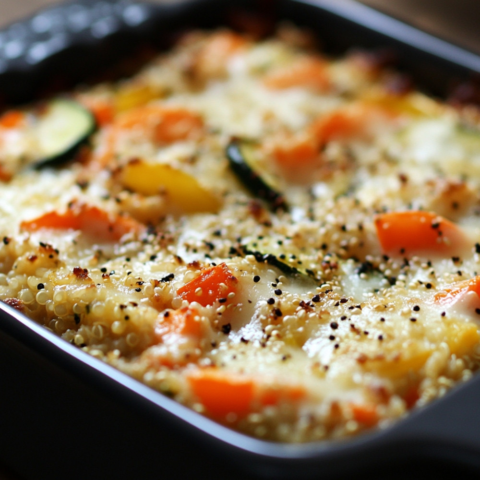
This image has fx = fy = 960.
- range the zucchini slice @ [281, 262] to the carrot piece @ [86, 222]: 51 mm
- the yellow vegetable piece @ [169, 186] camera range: 255 mm
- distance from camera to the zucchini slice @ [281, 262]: 225 mm
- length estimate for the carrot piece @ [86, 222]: 30 mm
